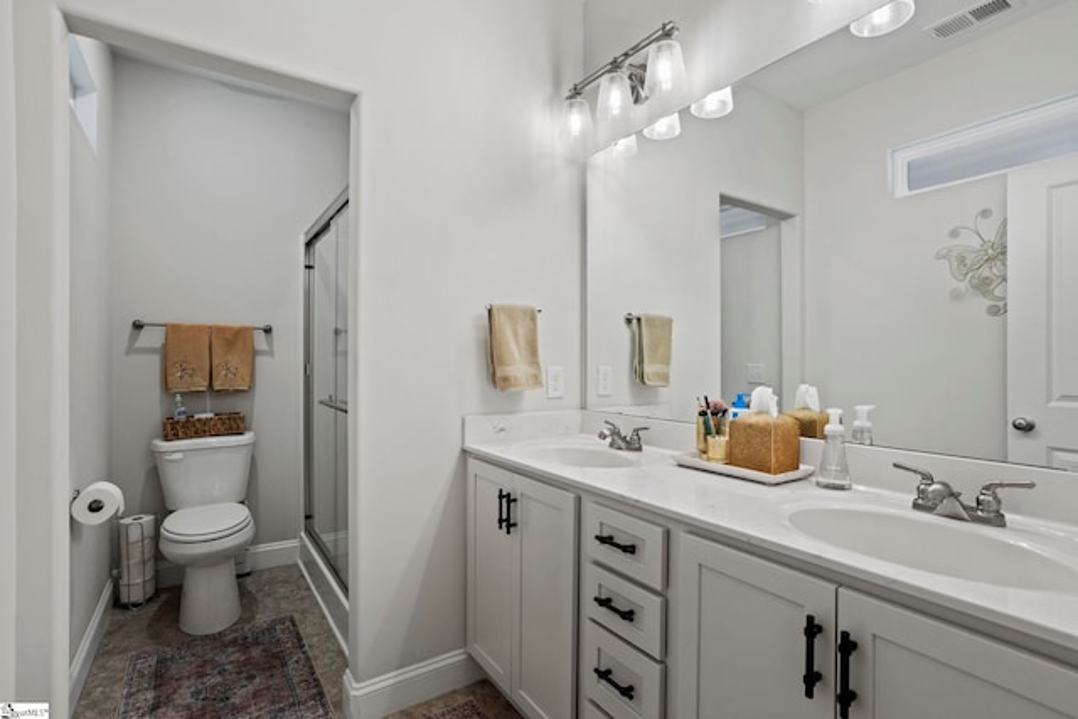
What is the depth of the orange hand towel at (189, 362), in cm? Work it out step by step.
Opposite edges: (186, 323), (186, 392)
Actual size ≈ 35.0 cm
Size in the image = 392 - 323 = 69 px
Focal length ≈ 520 px
Distance from the camera = focal length · actual size / size in the image = 520 · 35.0 / 69 = 263.8 cm
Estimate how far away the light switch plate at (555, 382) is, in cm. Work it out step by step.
Opposite edges: (555, 365), (555, 399)
Actual size ≈ 13.5 cm
Size in the image = 399 - 365 = 34 px
Distance from the camera = focal length · actual size / size in the image = 520 · 13.5 / 34 = 206.5 cm
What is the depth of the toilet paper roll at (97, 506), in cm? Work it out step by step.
Opposite edges: (70, 503), (124, 503)
Actual size ≈ 14.4 cm
Size in the image = 124 - 70 = 54 px
Distance from the camera = focal length · actual size / size in the image = 520 · 14.4 / 54 = 138.7 cm
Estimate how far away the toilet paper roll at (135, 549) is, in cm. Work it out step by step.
Opposite edges: (119, 552), (155, 550)
Actual size ≈ 16.9 cm
Size in the image = √((155 - 119)² + (552 - 550)²) = 36 px
Distance from the camera = focal length · actual size / size in the image = 520 · 16.9 / 36 = 244.1 cm
